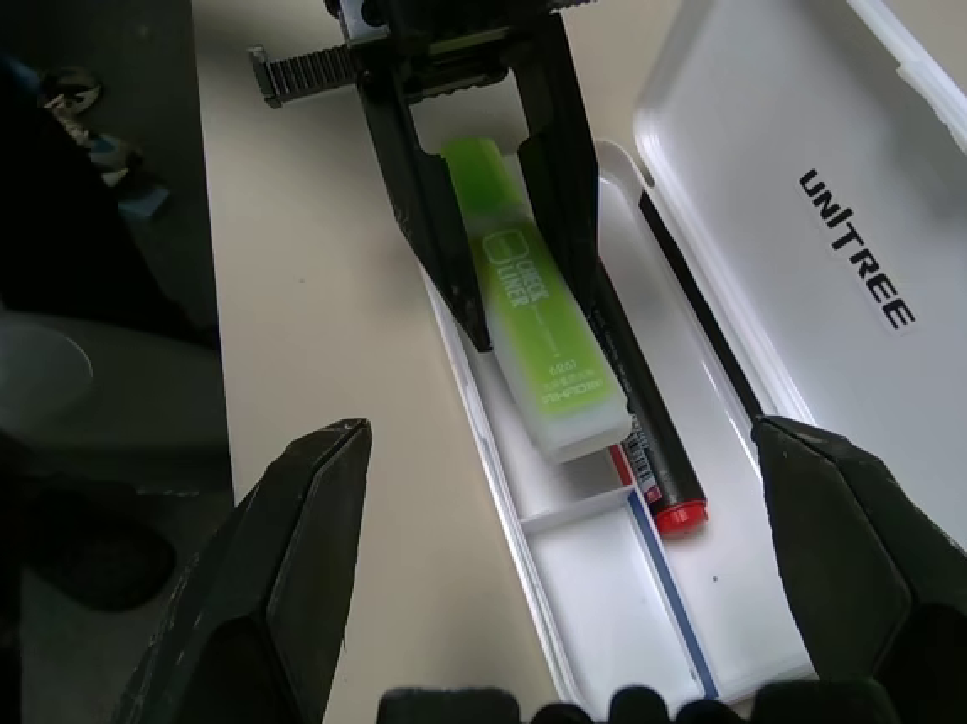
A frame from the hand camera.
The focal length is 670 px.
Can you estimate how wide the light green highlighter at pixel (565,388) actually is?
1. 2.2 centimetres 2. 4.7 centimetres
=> 1. 2.2 centimetres
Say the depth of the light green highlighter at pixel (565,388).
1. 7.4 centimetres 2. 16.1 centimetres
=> 2. 16.1 centimetres
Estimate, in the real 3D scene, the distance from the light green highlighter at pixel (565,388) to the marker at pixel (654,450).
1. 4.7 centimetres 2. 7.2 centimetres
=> 1. 4.7 centimetres
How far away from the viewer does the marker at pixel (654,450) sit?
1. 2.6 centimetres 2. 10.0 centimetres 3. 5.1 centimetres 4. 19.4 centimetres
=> 4. 19.4 centimetres
